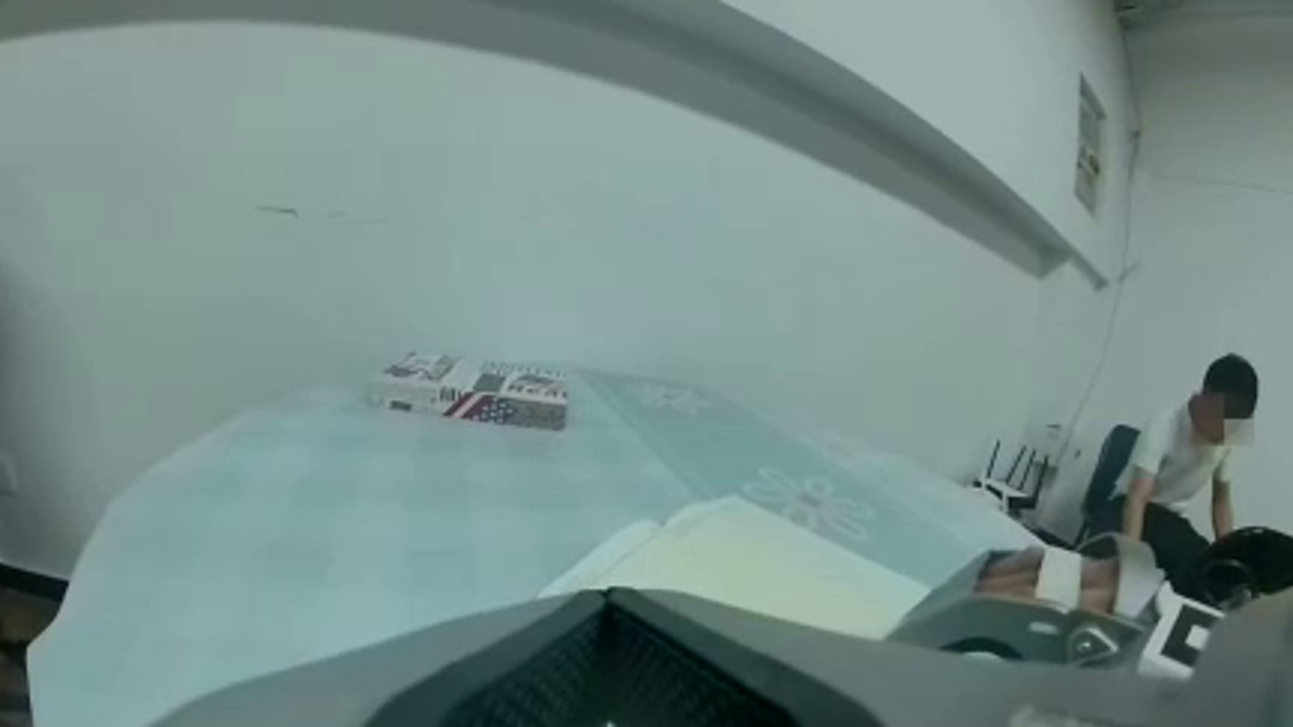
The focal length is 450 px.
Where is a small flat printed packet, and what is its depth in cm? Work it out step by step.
Position in the image: (474, 390)
Edges: (374, 380), (567, 402)
Size in the image = sqrt((567 - 374)^2 + (402 - 380)^2) = 194 px
Physical size ≈ 25.4 cm
Distance = focal length * physical size / size in the image = 450 * 25.4 / 194 = 58.9 cm
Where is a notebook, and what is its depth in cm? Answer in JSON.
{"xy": [776, 551], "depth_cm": 36.9}
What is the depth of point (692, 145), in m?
0.88
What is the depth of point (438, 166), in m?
0.75
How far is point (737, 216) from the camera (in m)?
0.95
